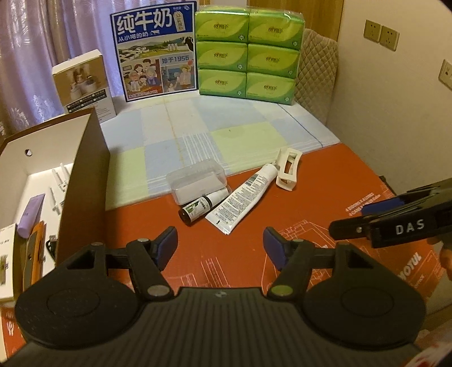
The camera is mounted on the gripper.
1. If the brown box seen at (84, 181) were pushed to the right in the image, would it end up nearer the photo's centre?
yes
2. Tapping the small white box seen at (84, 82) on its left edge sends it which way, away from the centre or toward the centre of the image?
toward the centre
